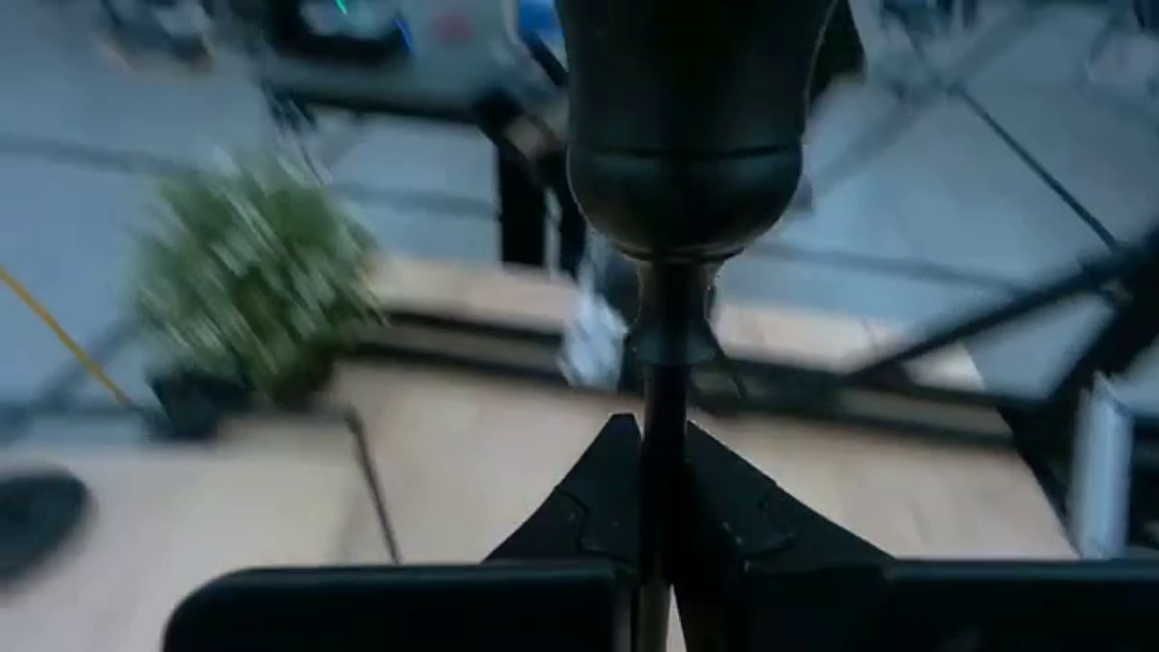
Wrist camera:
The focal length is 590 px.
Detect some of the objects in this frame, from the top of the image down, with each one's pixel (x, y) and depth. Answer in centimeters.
1. black round object: [689, 116]; 7.0 cm
2. green potted plant: [249, 279]; 39.4 cm
3. white plastic object: [1101, 459]; 47.2 cm

